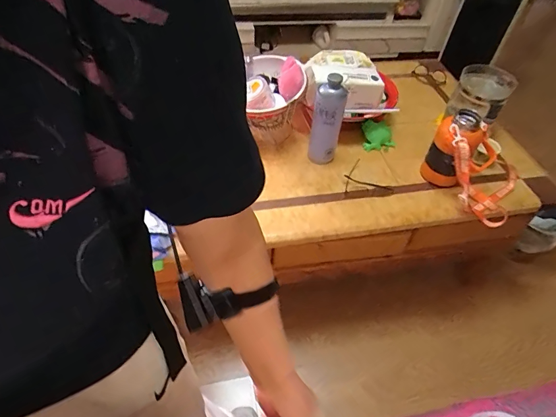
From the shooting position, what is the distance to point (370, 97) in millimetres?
1098

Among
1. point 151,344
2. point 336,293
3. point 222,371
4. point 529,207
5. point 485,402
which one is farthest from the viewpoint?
point 336,293

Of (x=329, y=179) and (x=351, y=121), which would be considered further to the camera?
(x=351, y=121)

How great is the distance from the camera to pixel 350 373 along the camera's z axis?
1205mm

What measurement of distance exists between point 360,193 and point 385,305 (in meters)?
0.553

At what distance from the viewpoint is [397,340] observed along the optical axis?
1315 millimetres

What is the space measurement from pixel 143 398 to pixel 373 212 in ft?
2.309

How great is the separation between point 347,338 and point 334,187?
0.564m

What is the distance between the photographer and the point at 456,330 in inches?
53.38

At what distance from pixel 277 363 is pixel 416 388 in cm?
96.6

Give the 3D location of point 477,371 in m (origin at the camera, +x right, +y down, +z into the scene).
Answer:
(0.670, 0.546, 1.257)

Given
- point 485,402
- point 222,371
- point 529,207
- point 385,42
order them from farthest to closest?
point 385,42, point 222,371, point 529,207, point 485,402

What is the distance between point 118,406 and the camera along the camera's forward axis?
0.441 metres

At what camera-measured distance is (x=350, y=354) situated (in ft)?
4.105

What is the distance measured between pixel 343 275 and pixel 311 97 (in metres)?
0.578

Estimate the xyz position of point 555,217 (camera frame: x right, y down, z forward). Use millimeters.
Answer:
(1027, 33, 1384)

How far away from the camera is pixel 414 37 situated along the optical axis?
222.3 cm

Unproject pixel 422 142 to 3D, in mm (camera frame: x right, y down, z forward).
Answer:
(513, -235, 1328)

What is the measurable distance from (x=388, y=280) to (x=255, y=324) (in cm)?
92.2

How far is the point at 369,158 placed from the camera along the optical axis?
3.697ft

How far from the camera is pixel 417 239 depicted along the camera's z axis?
1074 millimetres

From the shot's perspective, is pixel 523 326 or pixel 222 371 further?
pixel 523 326

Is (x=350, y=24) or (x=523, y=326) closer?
(x=523, y=326)
